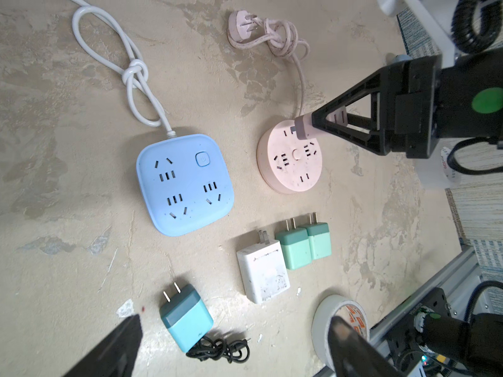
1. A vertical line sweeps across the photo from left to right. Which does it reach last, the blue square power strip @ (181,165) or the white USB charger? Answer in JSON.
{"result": "the white USB charger"}
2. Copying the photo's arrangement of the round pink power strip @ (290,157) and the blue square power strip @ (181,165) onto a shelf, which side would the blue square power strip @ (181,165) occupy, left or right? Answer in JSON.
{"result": "left"}
